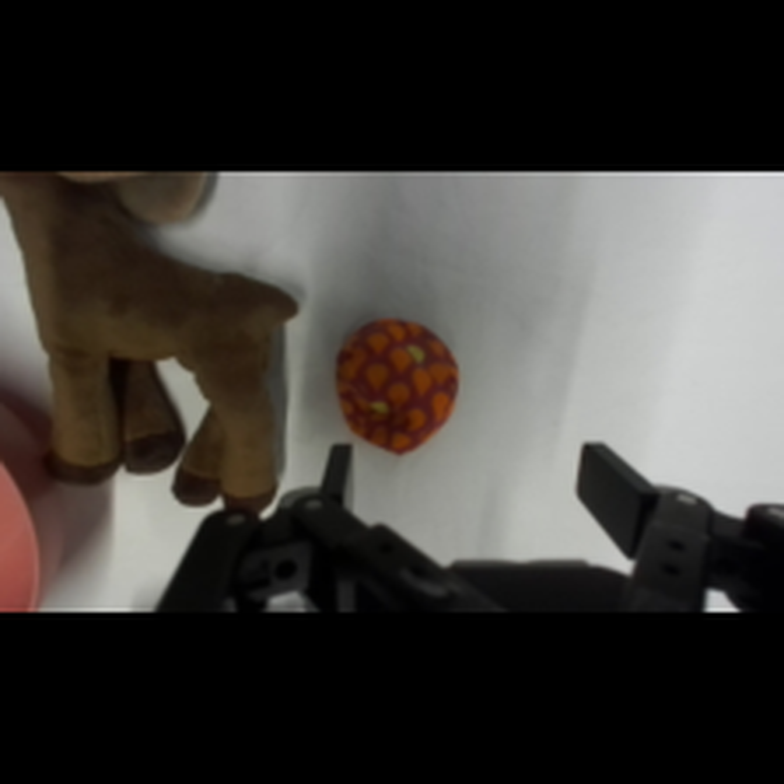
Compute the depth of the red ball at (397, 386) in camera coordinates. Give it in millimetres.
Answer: 195 mm
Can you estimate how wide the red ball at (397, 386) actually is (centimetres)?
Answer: 5.8 cm
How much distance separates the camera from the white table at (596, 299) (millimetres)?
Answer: 252 mm
